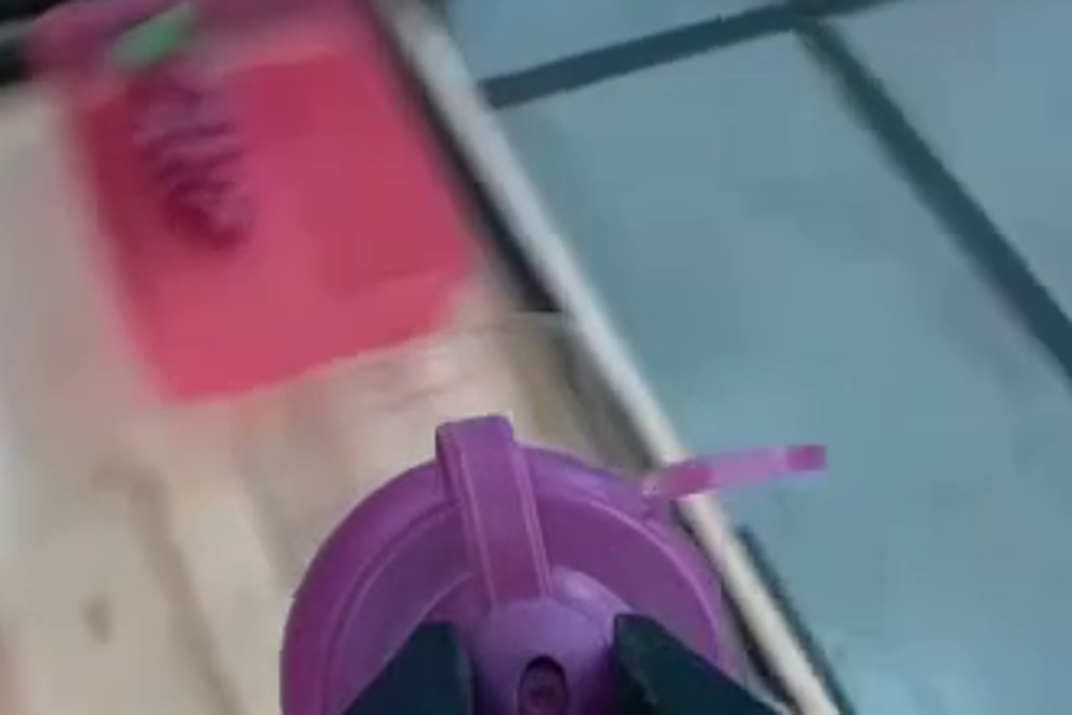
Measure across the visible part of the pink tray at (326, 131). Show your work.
Actual span ≈ 20.0 cm
Edge pixels: (98, 222), (413, 110)
Span in the image = sqrt((413 - 98)^2 + (222 - 110)^2) = 334 px
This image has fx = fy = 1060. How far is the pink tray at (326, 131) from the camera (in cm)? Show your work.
Distance from the camera = focal length * actual span / span in the image = 1060 * 20.0 / 334 = 63.5 cm
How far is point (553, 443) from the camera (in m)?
0.585
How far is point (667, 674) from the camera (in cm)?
9.2
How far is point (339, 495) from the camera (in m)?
0.564
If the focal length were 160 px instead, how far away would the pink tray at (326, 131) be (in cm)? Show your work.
Distance from the camera = focal length * actual span / span in the image = 160 * 20.0 / 334 = 9.6 cm
